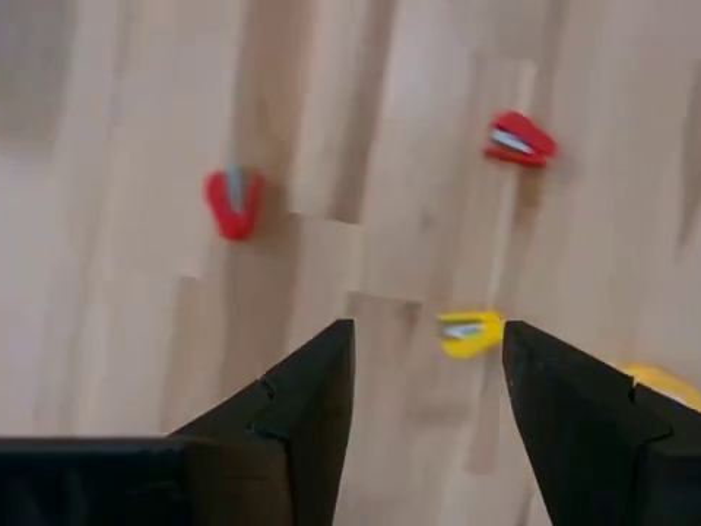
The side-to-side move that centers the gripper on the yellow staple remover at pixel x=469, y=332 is 37 millimeters to the right.
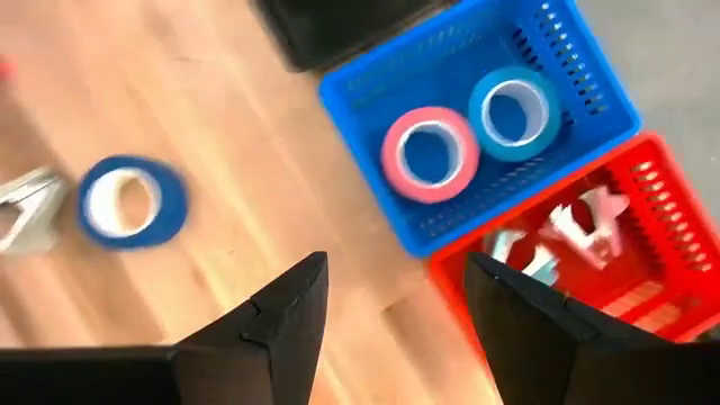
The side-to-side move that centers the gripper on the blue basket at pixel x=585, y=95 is 124 millimeters to the right.
